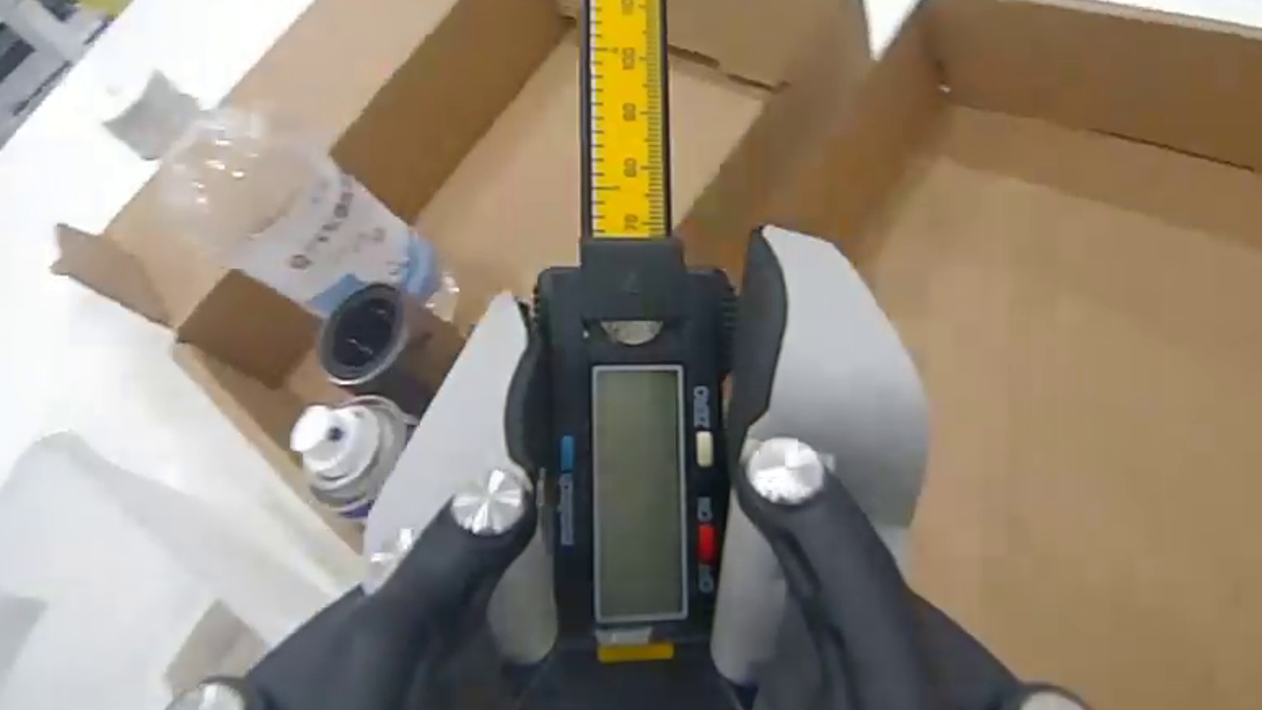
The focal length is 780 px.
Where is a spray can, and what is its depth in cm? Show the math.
Position in the image: (349, 445)
Opposite edges: (317, 500), (369, 396)
Span in the image = √((369 - 317)² + (500 - 396)²) = 116 px
Real span ≈ 4.0 cm
Depth = focal length × real span / span in the image = 780 × 4.0 / 116 = 26.9 cm
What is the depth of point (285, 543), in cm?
39.2
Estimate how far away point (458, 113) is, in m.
0.47
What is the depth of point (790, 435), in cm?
8.9
